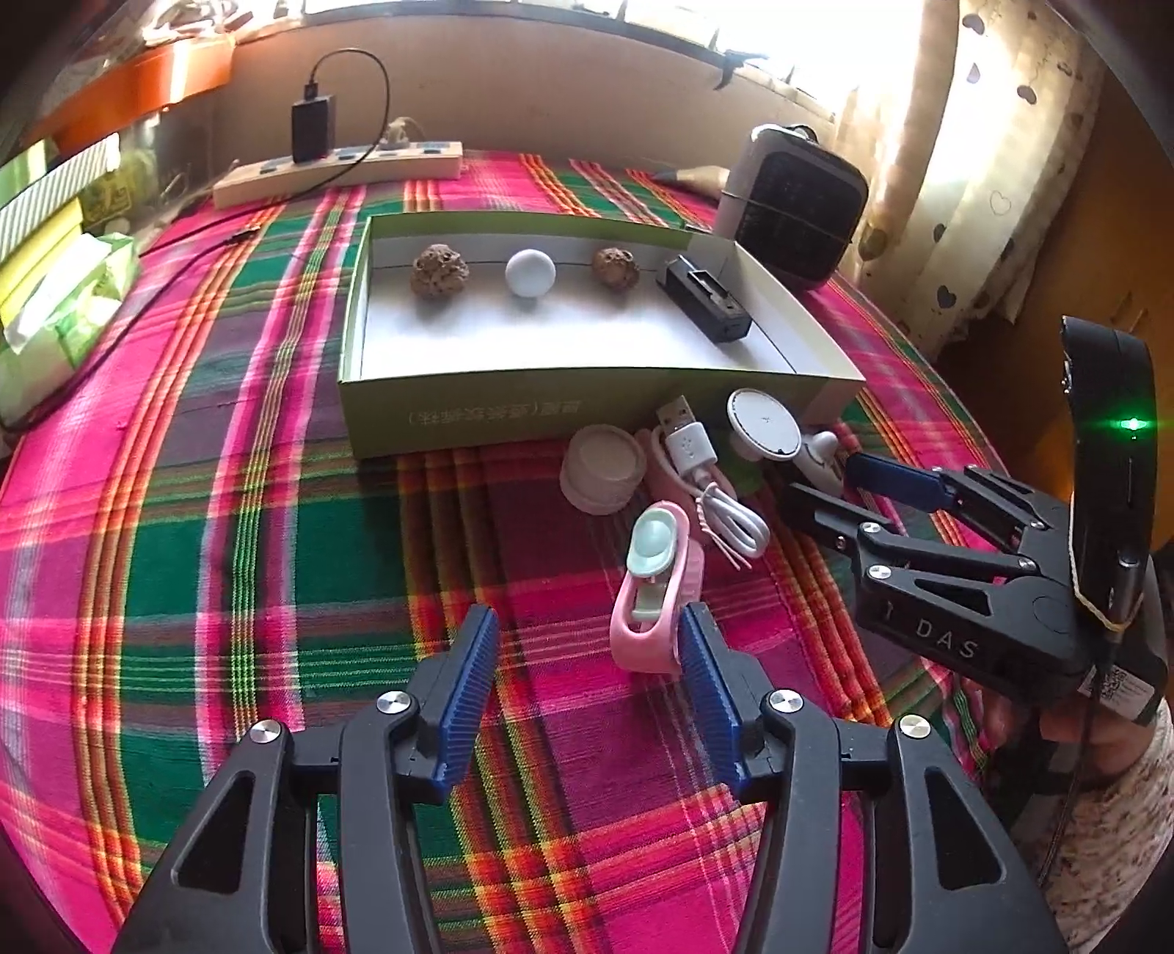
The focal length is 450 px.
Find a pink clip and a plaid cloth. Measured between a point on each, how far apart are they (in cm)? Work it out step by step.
Pink clip: pixel (642, 643), depth ≈ 11.4 cm
Plaid cloth: pixel (205, 568), depth ≈ 10.9 cm
Offset across the image ≈ 14.1 cm
Depth offset = 11.4 - 10.9 = 0.5 cm
Straight-line distance = √(offset across the image² + depth offset²) = √(14.1² + 0.5²) = 14.1 cm
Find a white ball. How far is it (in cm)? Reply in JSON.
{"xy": [532, 269], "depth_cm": 20.8}
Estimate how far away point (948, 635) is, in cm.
9.1
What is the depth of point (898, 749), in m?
0.058
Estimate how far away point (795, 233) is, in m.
0.290
